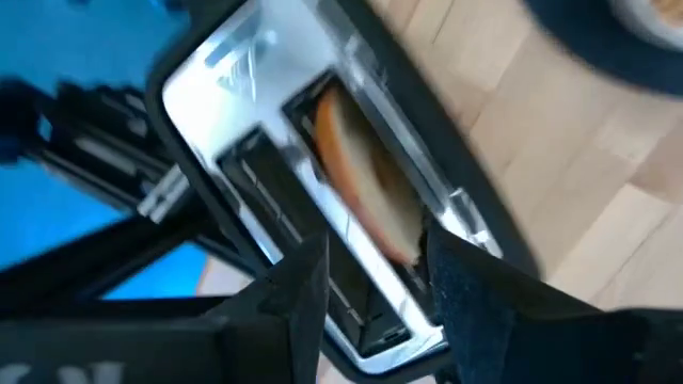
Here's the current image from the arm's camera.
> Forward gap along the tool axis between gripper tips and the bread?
~65 millimeters
